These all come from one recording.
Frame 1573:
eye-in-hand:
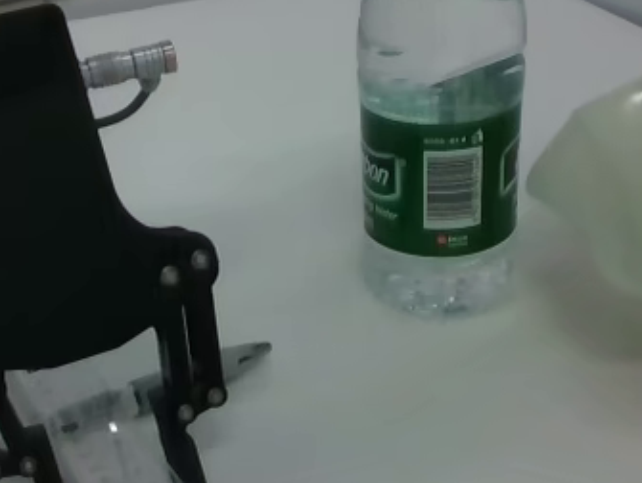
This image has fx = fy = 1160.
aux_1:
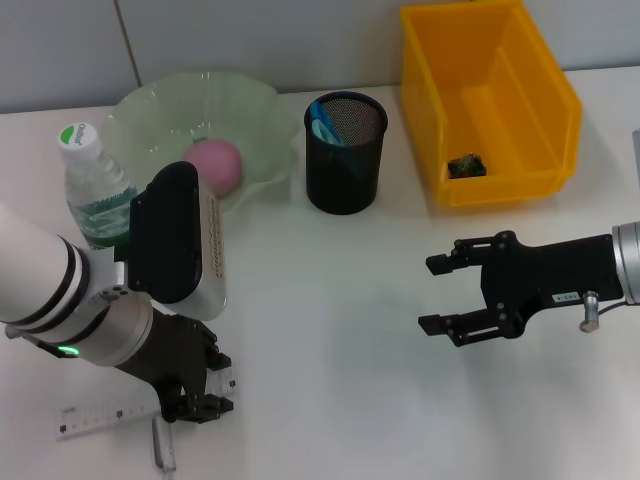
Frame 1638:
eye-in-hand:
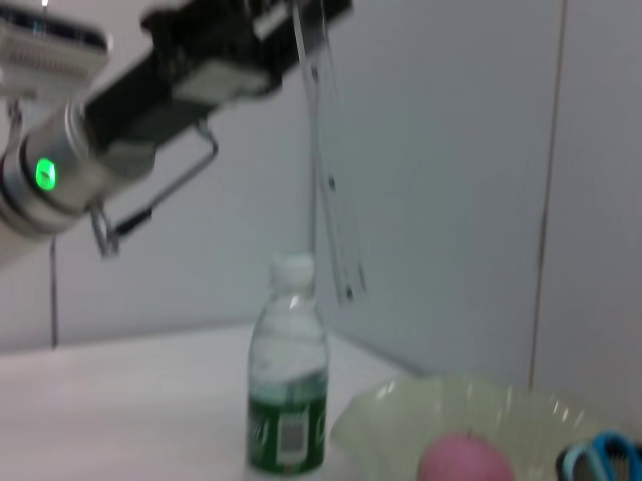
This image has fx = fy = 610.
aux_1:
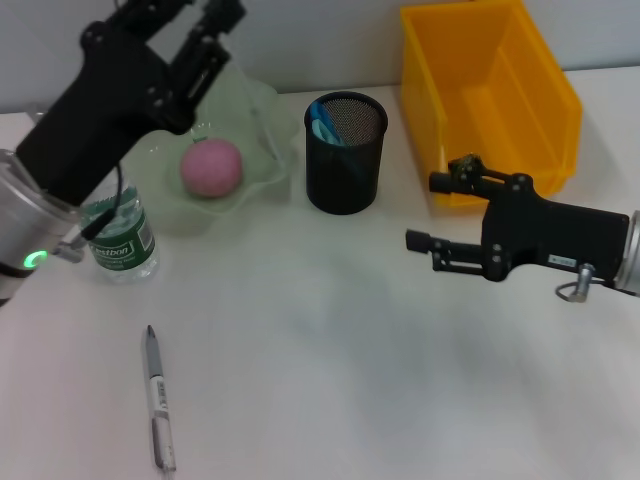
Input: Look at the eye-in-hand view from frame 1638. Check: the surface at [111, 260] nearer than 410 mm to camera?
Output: No
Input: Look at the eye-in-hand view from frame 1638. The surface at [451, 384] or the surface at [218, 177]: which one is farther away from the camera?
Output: surface at [218, 177]
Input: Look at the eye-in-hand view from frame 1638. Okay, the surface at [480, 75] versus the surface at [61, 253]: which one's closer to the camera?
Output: surface at [480, 75]
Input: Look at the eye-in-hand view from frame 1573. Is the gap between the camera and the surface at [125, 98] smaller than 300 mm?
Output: No
